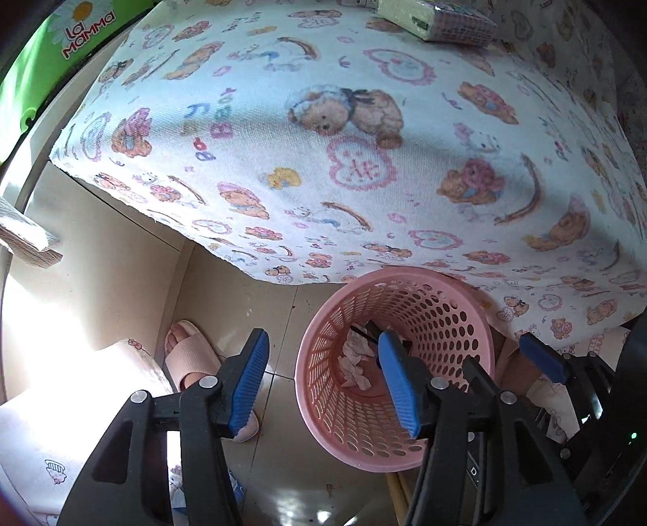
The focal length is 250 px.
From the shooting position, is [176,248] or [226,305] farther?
[226,305]

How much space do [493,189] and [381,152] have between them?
43mm

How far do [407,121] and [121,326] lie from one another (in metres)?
0.455

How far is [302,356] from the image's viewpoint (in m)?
0.248

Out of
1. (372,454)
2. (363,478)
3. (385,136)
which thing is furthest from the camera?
(363,478)

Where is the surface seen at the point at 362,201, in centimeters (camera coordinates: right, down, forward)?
(1.8, -3.0, 10.7)

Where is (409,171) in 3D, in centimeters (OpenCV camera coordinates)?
(3.0, -3.4, 7.7)

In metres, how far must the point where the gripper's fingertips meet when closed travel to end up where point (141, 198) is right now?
0.161

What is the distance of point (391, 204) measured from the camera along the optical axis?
0.334ft

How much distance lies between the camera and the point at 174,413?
61 millimetres

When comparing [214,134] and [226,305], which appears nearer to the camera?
[214,134]

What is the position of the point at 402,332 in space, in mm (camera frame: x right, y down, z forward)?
(158, 122, 456)

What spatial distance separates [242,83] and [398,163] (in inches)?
2.74

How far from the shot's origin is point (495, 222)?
0.088 metres

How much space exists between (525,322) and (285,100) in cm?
34.2

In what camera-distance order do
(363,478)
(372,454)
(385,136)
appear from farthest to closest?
(363,478)
(372,454)
(385,136)

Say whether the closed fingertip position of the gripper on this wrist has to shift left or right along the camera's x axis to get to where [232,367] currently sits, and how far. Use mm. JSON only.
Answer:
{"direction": "left", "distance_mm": 34}

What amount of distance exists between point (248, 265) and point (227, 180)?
23.8 centimetres

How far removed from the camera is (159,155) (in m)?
0.087

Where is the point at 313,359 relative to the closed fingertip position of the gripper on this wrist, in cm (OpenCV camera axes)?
(-1.0, 7.2, 15.3)

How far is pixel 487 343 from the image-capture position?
246mm

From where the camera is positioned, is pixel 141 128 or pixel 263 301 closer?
pixel 141 128

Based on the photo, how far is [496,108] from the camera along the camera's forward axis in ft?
0.242

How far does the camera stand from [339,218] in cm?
13.3

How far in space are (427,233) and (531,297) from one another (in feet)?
0.704

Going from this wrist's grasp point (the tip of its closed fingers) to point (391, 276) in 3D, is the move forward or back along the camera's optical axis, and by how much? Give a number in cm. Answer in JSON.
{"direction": "forward", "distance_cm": 13.9}

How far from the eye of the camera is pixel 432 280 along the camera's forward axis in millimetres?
271
